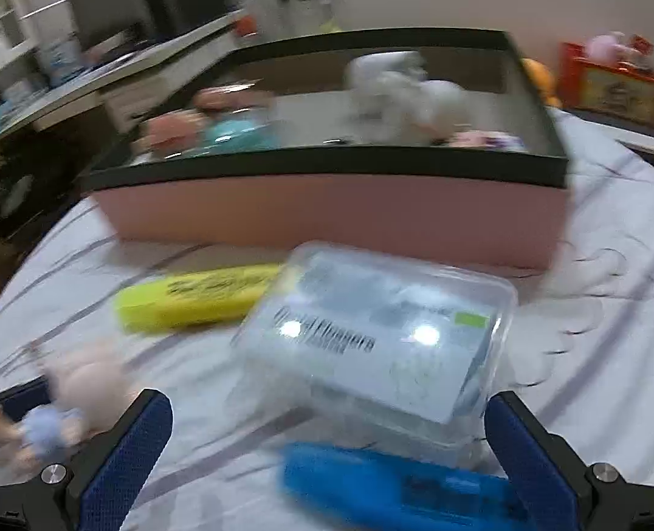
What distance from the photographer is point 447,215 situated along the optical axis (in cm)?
15.2

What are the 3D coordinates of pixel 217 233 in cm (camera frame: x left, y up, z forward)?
(6.2, 1.8, 20.5)

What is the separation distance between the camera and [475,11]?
93.0cm

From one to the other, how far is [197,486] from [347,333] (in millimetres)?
83

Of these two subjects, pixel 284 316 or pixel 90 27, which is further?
pixel 90 27

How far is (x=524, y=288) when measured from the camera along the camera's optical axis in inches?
5.87

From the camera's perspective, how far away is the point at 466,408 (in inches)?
3.66

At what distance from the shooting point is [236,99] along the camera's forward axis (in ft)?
0.880

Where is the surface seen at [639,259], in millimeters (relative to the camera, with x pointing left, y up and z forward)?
(-158, 6, 141)

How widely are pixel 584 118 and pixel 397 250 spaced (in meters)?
1.012

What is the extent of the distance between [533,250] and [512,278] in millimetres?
16

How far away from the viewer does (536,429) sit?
77 millimetres

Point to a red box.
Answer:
(612, 84)

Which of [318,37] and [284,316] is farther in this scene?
[318,37]

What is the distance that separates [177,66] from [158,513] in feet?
3.690

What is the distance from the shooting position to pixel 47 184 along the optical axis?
1.417 m

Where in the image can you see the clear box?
(382, 346)

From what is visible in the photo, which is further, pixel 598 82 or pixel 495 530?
pixel 598 82

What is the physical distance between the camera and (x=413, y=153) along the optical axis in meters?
0.136

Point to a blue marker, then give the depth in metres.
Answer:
(406, 491), 0.095 metres
